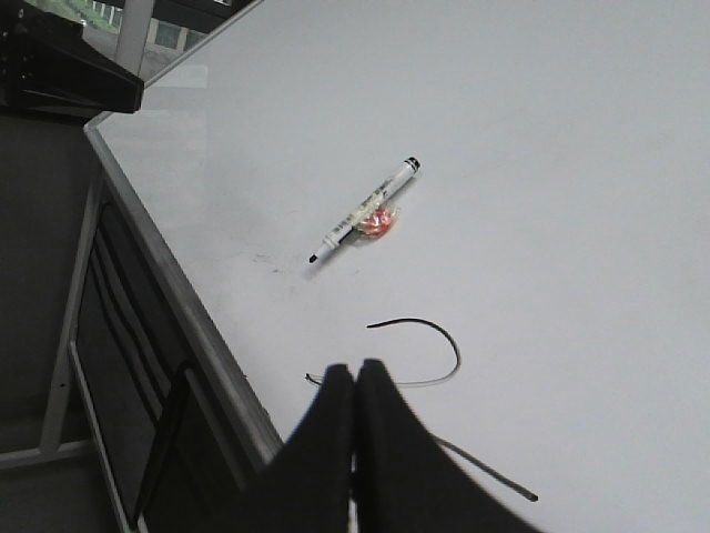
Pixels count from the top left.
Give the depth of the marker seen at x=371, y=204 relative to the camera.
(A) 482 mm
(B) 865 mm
A
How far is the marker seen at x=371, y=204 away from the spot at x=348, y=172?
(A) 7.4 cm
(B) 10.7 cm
A
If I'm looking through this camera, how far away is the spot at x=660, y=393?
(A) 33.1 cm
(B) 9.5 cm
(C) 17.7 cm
A
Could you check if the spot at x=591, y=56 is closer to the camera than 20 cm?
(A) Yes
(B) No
B
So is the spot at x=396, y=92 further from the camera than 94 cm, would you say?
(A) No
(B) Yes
A
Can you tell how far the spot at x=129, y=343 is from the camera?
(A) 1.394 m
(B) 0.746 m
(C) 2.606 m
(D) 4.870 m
B
